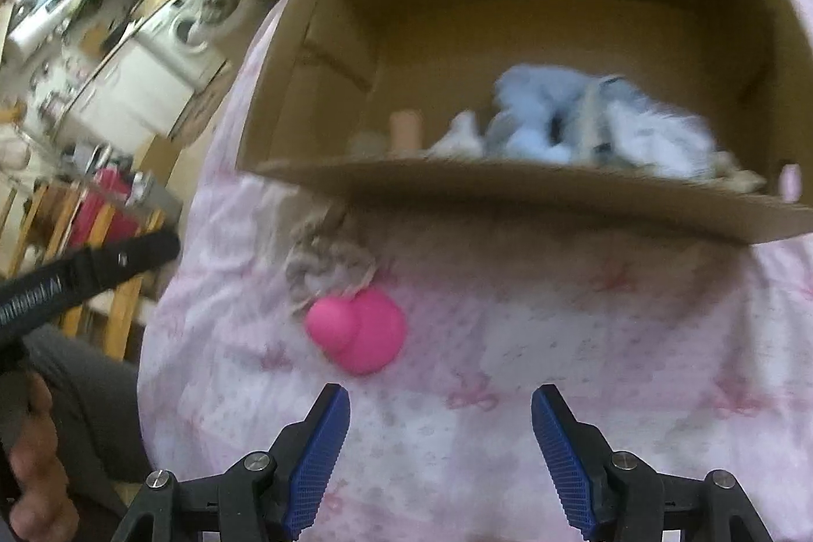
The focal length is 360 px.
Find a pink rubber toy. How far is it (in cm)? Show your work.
Pixel: (359, 331)
Opposite edges: (332, 295), (389, 363)
Size in pixels = sqrt((389 - 332)**2 + (363 - 295)**2) = 89 px
Actual size ~ 4.6 cm
Distance = focal length * actual size / size in pixels = 360 * 4.6 / 89 = 18.6 cm
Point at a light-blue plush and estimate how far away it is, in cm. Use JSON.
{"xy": [527, 112], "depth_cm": 16.7}
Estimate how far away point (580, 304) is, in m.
0.17
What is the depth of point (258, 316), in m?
0.23
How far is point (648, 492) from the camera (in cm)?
6.1
